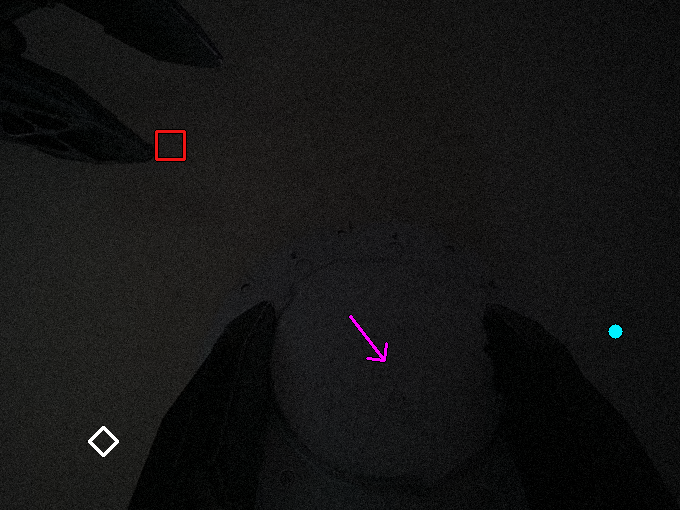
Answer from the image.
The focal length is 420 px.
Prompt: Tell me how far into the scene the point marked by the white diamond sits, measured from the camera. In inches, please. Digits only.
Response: 4.4

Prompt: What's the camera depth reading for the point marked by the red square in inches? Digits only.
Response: 7.5

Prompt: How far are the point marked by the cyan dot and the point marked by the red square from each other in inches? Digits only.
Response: 7.4

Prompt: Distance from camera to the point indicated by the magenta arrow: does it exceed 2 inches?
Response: yes

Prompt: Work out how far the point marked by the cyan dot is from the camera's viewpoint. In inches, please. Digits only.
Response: 5.2

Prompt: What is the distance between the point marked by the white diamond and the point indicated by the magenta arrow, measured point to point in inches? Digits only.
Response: 3.1

